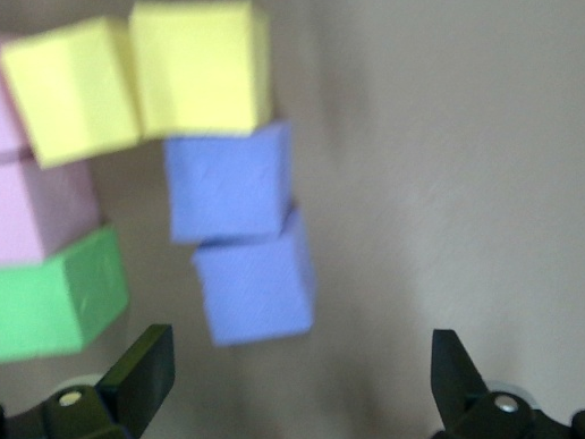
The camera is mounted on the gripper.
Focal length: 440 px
From the wrist camera, does the green block @ <47, 297> show up left or right of the gripper?
Left
How far must you still advance to be level with the green block @ <47, 297>?
0.092 m
